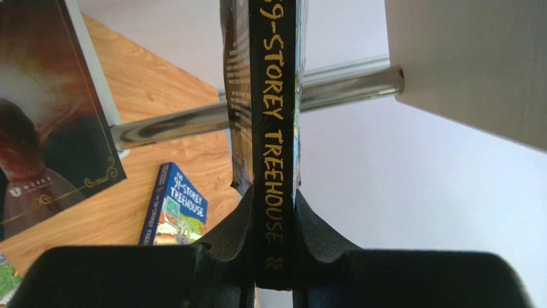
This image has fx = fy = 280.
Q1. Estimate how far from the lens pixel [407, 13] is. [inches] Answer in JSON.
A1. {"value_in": 7.9}

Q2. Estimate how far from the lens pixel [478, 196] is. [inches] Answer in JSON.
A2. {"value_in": 31.8}

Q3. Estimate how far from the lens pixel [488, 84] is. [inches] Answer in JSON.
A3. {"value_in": 5.3}

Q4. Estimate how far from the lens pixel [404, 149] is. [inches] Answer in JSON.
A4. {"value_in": 32.7}

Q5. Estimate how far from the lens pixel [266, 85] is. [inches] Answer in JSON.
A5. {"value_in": 3.8}

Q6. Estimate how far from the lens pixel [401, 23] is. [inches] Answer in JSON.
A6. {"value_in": 8.4}

